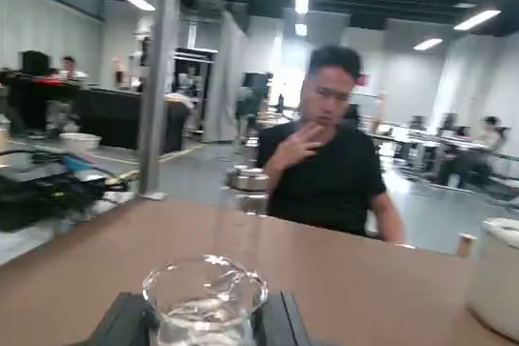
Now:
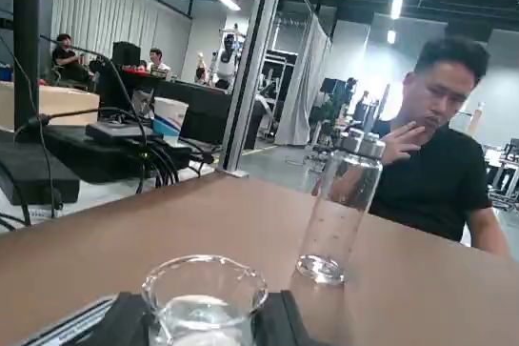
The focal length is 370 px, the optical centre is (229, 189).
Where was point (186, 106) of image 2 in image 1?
[95, 138]
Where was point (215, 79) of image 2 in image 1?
[136, 83]
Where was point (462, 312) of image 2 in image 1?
[347, 305]
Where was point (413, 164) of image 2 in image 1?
[319, 160]
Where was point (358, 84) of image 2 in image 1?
[275, 77]
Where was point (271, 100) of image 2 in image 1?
[195, 99]
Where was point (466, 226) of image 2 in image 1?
[368, 211]
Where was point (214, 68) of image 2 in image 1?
[133, 72]
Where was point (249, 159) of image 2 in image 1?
[179, 161]
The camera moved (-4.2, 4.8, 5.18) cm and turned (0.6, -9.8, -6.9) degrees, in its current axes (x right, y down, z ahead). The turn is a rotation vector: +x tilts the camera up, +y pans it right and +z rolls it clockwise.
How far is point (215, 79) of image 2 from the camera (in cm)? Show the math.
Same point in image 1: (136, 83)
Lens distortion: small
Without the rotation = (136, 83) rotated by (-0.6, 9.8, 6.9) degrees = (214, 83)
Shift in y = 83 - 79 = 4 px, too small to triangulate
Depth: about 613.3 cm
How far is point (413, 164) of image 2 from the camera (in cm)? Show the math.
Same point in image 1: (319, 160)
Lens distortion: small
Without the rotation = (319, 160) rotated by (-0.6, 9.8, 6.9) degrees = (392, 178)
Shift in x = 392 - 413 = -21 px
Pixels from centre = 392 - 229 = 163 px
Depth = (focal length * move right - pixels from centre * move ahead) / shift = (370 * (-4.2) - 163 * 5.18) / (-21) = (-1554 - 844.34) / (-21) = -2398.34 / (-21) = 114.2 cm
